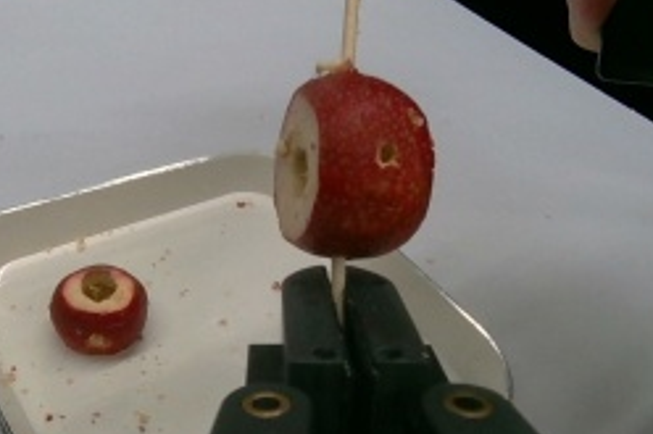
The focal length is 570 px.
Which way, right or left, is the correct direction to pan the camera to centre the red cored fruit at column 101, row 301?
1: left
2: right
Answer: 1
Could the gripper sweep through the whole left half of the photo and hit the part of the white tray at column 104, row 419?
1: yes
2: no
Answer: 1
